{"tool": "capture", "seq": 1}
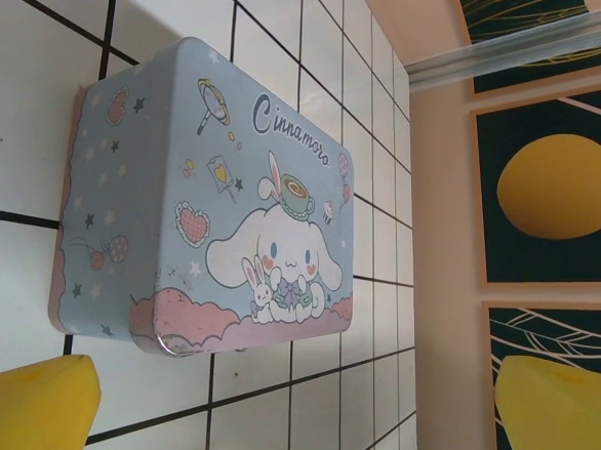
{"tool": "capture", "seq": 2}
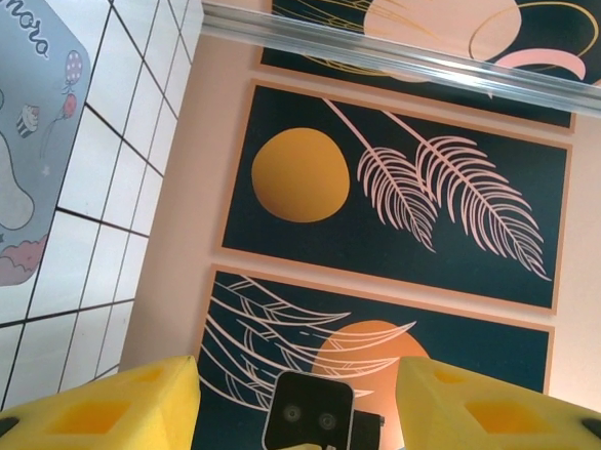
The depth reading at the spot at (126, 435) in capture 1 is 207mm.
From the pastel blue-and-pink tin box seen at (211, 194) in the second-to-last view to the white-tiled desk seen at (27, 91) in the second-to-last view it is 98mm.
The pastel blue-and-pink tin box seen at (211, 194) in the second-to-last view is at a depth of 168mm.
